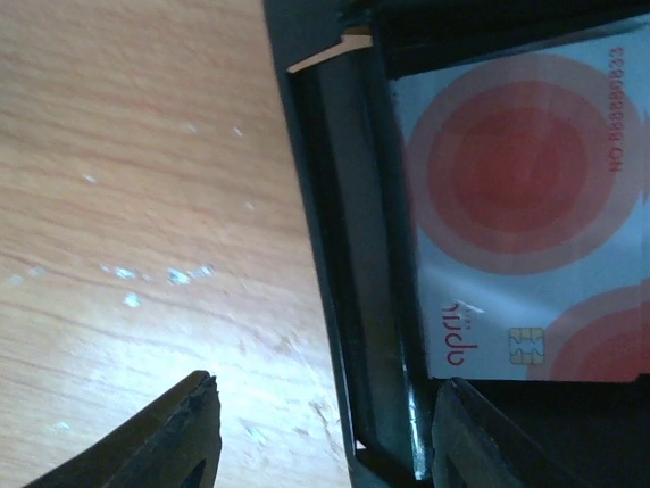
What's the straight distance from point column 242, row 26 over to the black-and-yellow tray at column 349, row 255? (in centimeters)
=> My estimate is 6.6 centimeters.
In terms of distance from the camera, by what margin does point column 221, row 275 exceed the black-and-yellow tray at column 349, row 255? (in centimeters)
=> by 2.9 centimeters
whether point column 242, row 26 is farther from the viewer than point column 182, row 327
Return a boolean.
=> false
